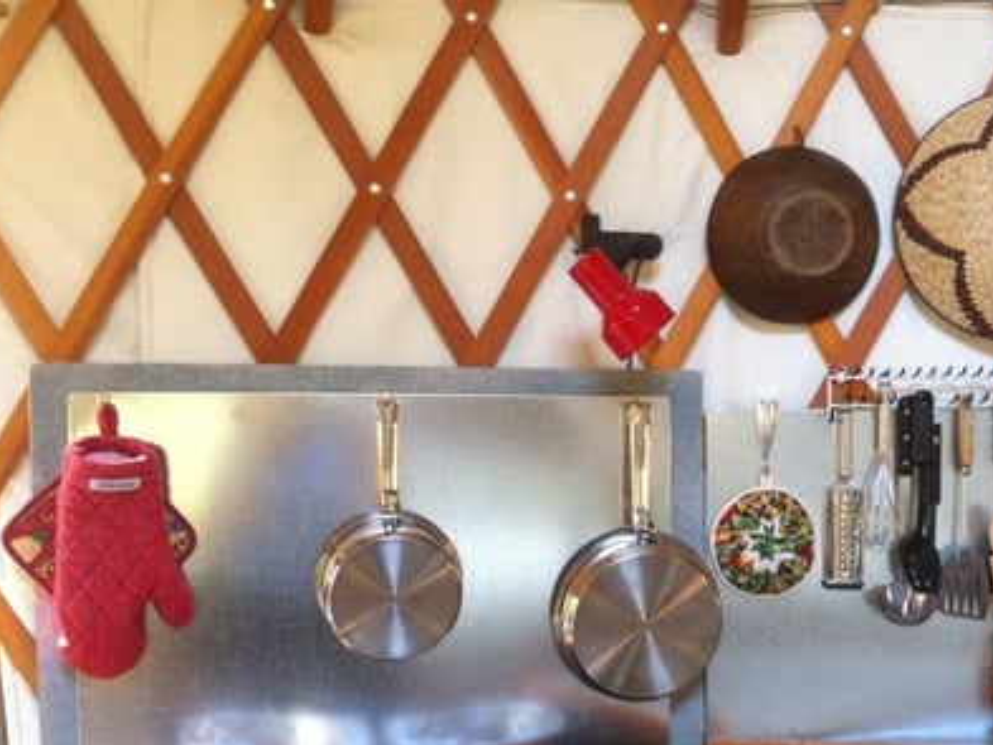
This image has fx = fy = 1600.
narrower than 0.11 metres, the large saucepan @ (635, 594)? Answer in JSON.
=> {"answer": false}
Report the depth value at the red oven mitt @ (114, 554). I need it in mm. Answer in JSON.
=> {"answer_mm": 1947}
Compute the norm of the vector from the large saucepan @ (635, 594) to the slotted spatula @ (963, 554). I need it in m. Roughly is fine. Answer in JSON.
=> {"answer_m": 0.47}
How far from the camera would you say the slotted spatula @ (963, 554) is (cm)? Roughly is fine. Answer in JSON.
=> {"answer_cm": 223}
